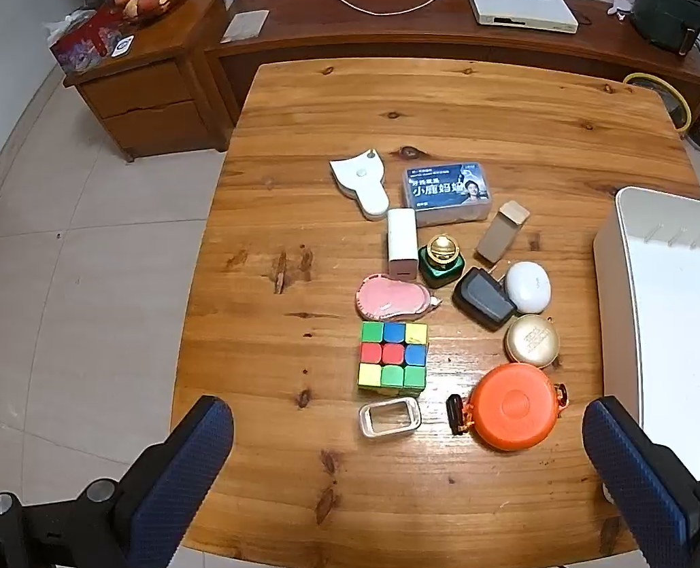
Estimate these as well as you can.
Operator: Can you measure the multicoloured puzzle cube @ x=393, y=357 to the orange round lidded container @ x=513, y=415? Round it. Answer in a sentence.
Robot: The estimated distance from the orange round lidded container @ x=513, y=415 to the multicoloured puzzle cube @ x=393, y=357 is 11 cm.
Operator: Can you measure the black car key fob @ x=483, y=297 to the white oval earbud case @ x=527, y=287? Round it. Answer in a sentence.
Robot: The estimated distance from the white oval earbud case @ x=527, y=287 to the black car key fob @ x=483, y=297 is 5 cm.
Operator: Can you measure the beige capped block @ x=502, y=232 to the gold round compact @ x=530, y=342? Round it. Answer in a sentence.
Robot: The estimated distance from the gold round compact @ x=530, y=342 to the beige capped block @ x=502, y=232 is 11 cm.
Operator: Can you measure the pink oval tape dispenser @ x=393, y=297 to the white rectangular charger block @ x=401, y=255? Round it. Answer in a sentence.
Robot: The estimated distance from the white rectangular charger block @ x=401, y=255 to the pink oval tape dispenser @ x=393, y=297 is 4 cm.
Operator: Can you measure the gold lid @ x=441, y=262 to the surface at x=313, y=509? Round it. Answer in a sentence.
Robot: The estimated distance from the surface at x=313, y=509 to the gold lid @ x=441, y=262 is 25 cm.
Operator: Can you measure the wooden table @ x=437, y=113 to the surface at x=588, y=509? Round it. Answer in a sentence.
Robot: The estimated distance from the surface at x=588, y=509 to the wooden table @ x=437, y=113 is 49 cm.
